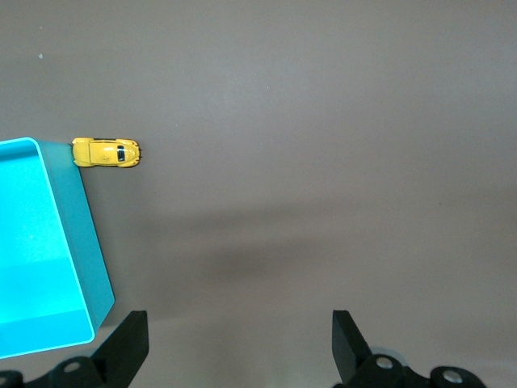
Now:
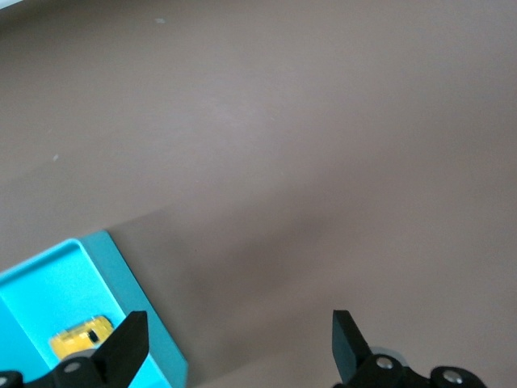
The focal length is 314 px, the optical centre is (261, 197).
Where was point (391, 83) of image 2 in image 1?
[390, 90]
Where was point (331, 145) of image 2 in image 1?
[315, 131]
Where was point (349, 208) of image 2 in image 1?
[314, 198]
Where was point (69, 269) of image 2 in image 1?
[23, 172]
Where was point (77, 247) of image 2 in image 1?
[35, 154]
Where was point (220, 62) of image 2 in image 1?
[232, 14]
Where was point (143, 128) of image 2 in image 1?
[137, 55]
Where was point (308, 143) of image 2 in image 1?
[293, 122]
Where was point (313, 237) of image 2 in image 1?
[271, 214]
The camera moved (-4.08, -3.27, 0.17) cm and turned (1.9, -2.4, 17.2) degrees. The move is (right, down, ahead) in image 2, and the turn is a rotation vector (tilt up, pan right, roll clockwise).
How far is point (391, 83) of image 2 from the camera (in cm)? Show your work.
In image 1: (390, 90)
Lens distortion: small
With the camera's turn undone = (390, 90) rotated by (-1.9, 2.4, -17.2) degrees = (367, 65)
Disparity in x = 367 - 391 = -24 px
Pixels from centre = 367 - 261 = 106 px
Depth = (focal length × move right - pixels from centre × move ahead) / disparity = (314 × (-4.08) - 106 × 0.17) / (-24) = (-1281.12 - 18.02) / (-24) = -1299.14 / (-24) = 54.1 cm
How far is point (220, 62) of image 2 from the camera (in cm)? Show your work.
In image 1: (232, 14)
Lens distortion: small
With the camera's turn undone = (232, 14) rotated by (-1.9, 2.4, -17.2) degrees = (195, 43)
Disparity in x = 195 - 220 = -25 px
Pixels from centre = 195 - 261 = -66 px
Depth = (focal length × move right - pixels from centre × move ahead) / disparity = (314 × (-4.08) - (-66) × 0.17) / (-25) = (-1281.12 - (-11.22)) / (-25) = -1269.9 / (-25) = 50.8 cm
